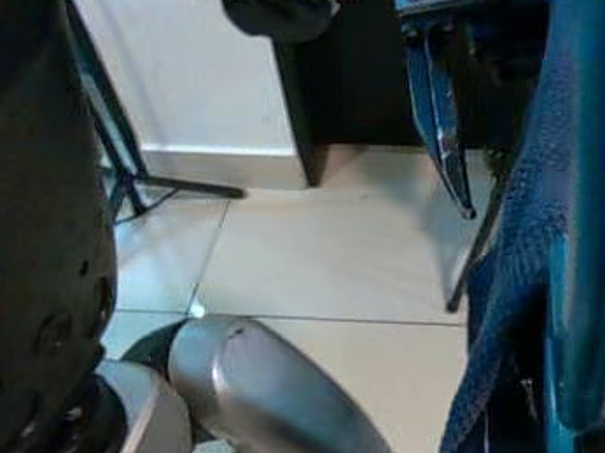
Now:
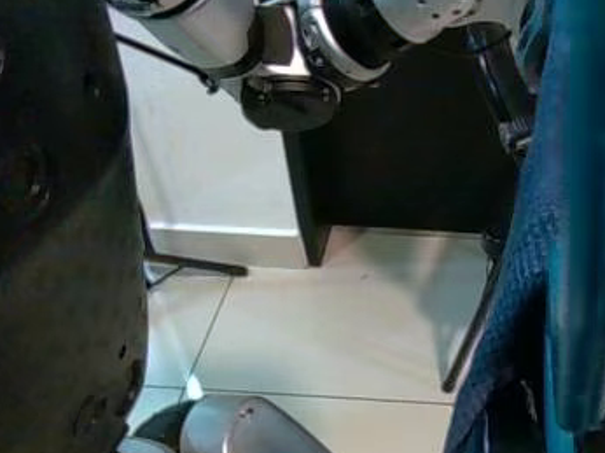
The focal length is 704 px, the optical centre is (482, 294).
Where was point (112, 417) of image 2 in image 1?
[81, 338]
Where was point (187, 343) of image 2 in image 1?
[188, 268]
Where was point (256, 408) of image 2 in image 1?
[245, 329]
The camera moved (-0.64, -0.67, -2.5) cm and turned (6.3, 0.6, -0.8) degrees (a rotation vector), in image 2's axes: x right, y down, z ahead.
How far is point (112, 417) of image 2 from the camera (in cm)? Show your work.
In image 1: (81, 338)
Lens distortion: small
Without the rotation = (81, 338) rotated by (-6.3, -0.6, 0.8) degrees = (65, 411)
Shift in x = 65 - 112 = -47 px
Pixels from centre = 65 - 482 = -417 px
Depth = (focal length * move right - pixels from centre * move ahead) / shift = (704 * (-0.64) - (-417) * (-2.5)) / (-47) = (-450.56 - 1042.5) / (-47) = -1493.06 / (-47) = 31.8 cm
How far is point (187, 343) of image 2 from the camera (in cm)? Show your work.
In image 1: (188, 268)
Lens distortion: small
Without the rotation = (188, 268) rotated by (-6.3, -0.6, 0.8) degrees = (179, 341)
Shift in x = 179 - 187 = -8 px, too small to triangulate
Depth ~ 121.3 cm
